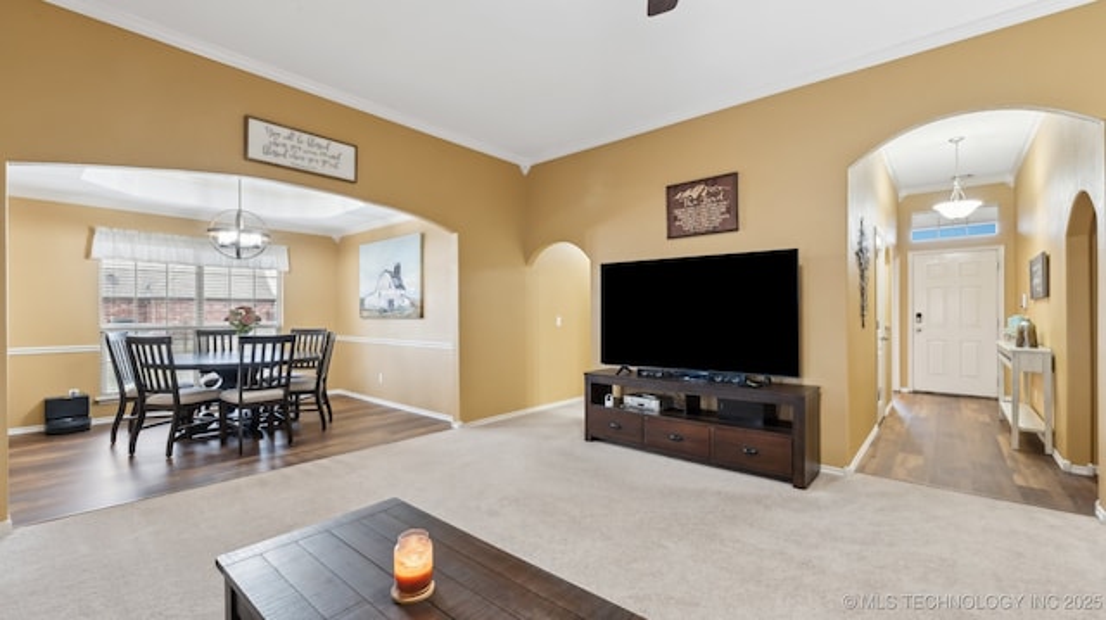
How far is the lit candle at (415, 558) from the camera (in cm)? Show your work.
Opposite edges: (413, 528), (413, 596)
Physical size ≈ 19.4 cm
Size in the image = 596 - 528 = 68 px
Focal length ≈ 480 px
Distance = focal length × physical size / size in the image = 480 × 19.4 / 68 = 136.9 cm
